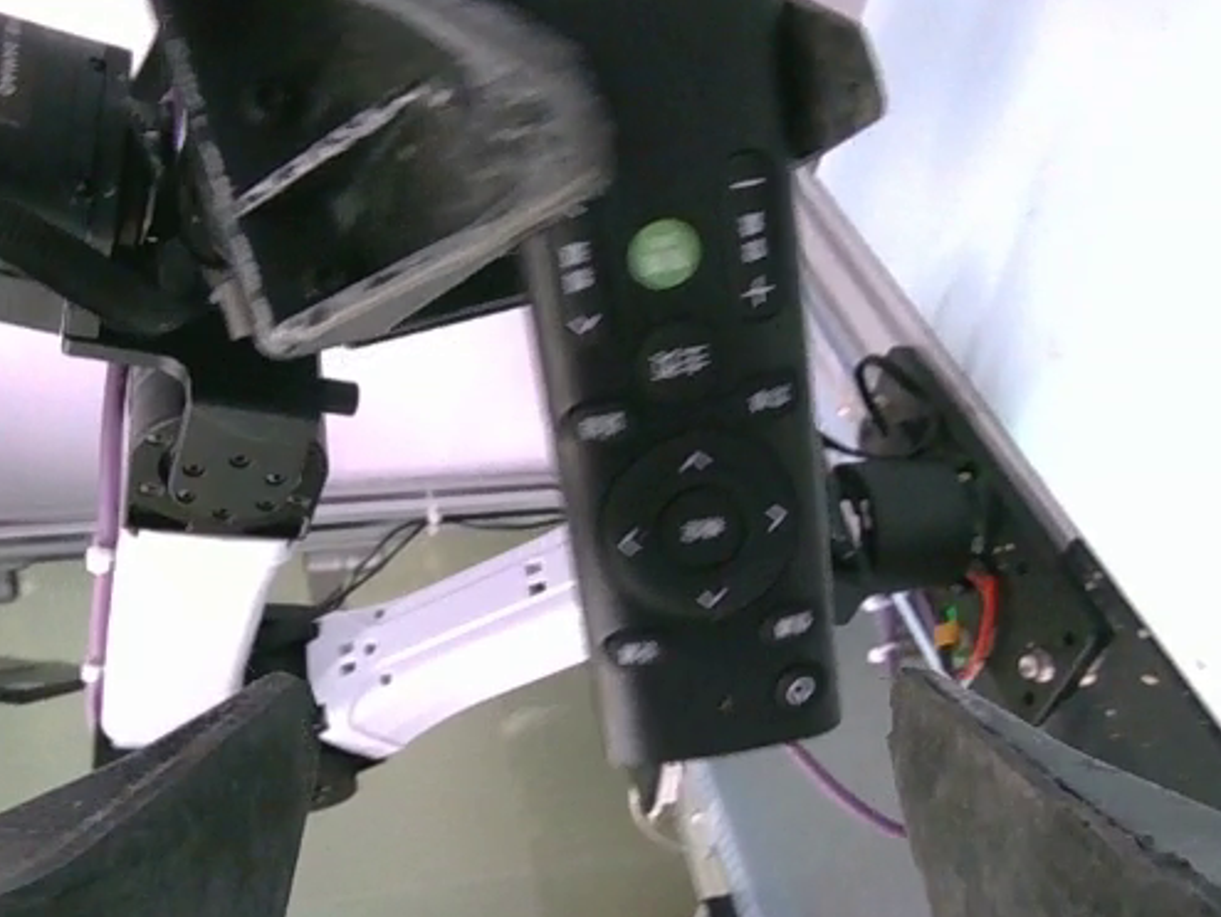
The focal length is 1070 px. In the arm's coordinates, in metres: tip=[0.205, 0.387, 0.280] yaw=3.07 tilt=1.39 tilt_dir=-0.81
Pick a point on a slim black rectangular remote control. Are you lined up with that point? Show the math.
Slim black rectangular remote control: pixel (666, 275)
Where the gripper would land if it went straight down: right of the picture
Error right in the picture: about -0.001 m
Error up in the picture: about 0.057 m
Picture right, in the arm's axes = (cos(yaw), sin(yaw)) = (cos(3.07), sin(3.07)) = (-0.997, 0.072)
Picture up, in the arm's axes = (-sin(yaw), cos(yaw)) = (-0.072, -0.997)
Move = error right * picture right + error up * picture up = -0.001 * (-0.997, 0.072) + 0.057 * (-0.072, -0.997) = (-0.003, -0.057) m
New position = tip + move = (0.205, 0.387) + (-0.003, -0.057) = (0.202, 0.330) m
Length of the move = sqrt((-0.003)^2 + (-0.057)^2) = 0.057 m
Lined up (within 0.02 m)? 0.057 >= 0.02, so no
